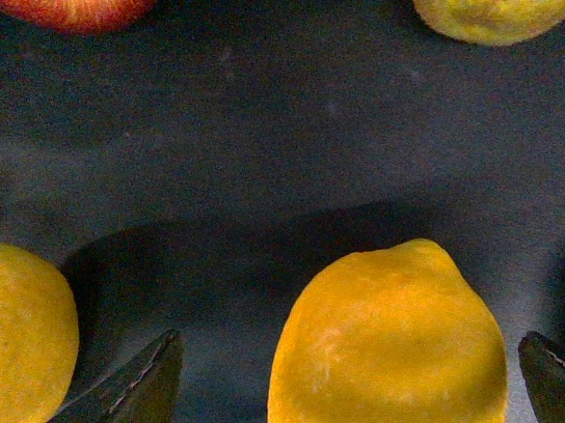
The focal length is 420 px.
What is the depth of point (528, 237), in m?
0.148
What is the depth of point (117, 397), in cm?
7.4
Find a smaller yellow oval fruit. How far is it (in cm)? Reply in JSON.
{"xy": [476, 21], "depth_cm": 12.7}
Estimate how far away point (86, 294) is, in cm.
16.2
